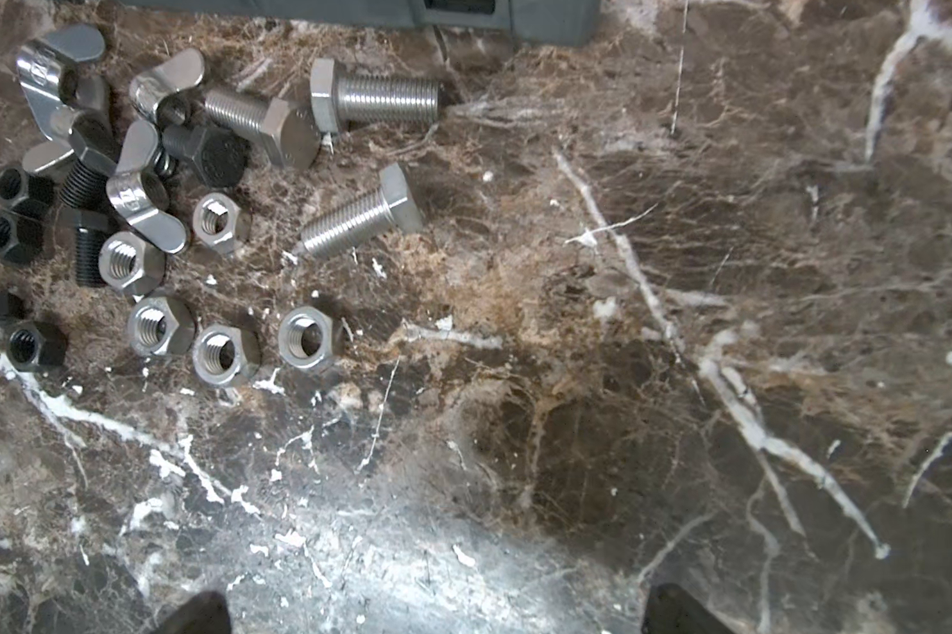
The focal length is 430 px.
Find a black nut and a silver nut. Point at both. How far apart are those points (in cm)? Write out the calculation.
Black nut: at (36, 340), depth ≈ 20.1 cm
Silver nut: at (160, 322), depth ≈ 20.0 cm
Difference in the image plane ≈ 5.9 cm
Depth difference = 20.1 - 20.0 = 0.1 cm
Distance = √(difference in the image plane² + depth difference²) = √(5.9² + 0.1²) = 5.9 cm
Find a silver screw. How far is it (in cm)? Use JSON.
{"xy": [386, 209], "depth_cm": 16.5}
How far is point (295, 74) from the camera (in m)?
0.20
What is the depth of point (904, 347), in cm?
14.6
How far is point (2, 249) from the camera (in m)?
0.21
